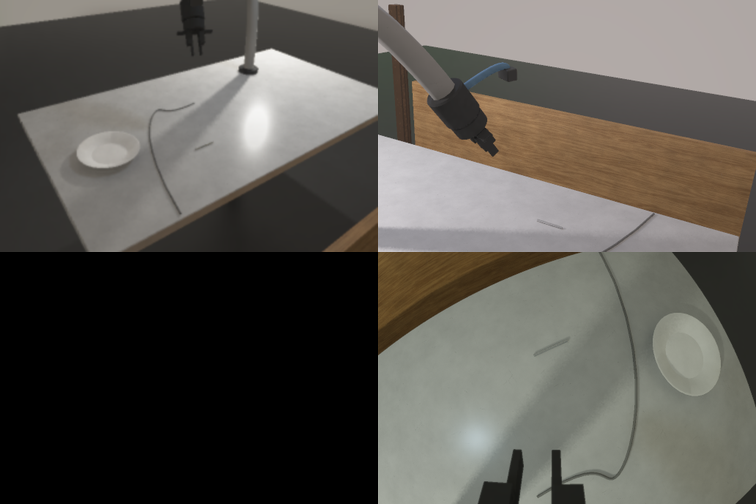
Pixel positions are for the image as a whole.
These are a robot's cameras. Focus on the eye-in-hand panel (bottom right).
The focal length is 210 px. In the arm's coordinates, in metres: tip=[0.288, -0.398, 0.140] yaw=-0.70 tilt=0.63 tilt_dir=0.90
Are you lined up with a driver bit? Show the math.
Driver bit: pixel (550, 348)
Spot straight below the gripper: (548, 436)
Error right in the picture ≈ 0.003 m
Error up in the picture ≈ 0.158 m
Picture right, in the arm's axes = (cos(yaw), sin(yaw)) = (cos(-0.70), sin(-0.70)) = (0.765, -0.644)
Picture up, in the arm's axes = (-sin(yaw), cos(yaw)) = (0.644, 0.765)
Move = error right · picture right + error up · picture up = 0.003 · (0.765, -0.644) + 0.158 · (0.644, 0.765) = (0.104, 0.119) m
New position = tip + move = (0.288, -0.398) + (0.104, 0.119) = (0.392, -0.279) m
Length of the move = √(0.104² + 0.119²) = 0.158 m
Lined up (within 0.02 m)? 0.158 ≥ 0.02, so no
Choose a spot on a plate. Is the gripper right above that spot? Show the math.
Plate: pixel (686, 354)
Spot straight below the gripper: (548, 436)
Error right in the picture ≈ 0.286 m
Error up in the picture ≈ 0.159 m
Picture right, in the arm's axes = (cos(yaw), sin(yaw)) = (cos(-0.70), sin(-0.70)) = (0.765, -0.644)
Picture up, in the arm's axes = (-sin(yaw), cos(yaw)) = (0.644, 0.765)
Move = error right · picture right + error up · picture up = 0.286 · (0.765, -0.644) + 0.159 · (0.644, 0.765) = (0.321, -0.063) m
New position = tip + move = (0.288, -0.398) + (0.321, -0.063) = (0.609, -0.461) m
Length of the move = √(0.321² + (-0.063)²) = 0.327 m
Lined up (within 0.02 m)? 0.327 ≥ 0.02, so no
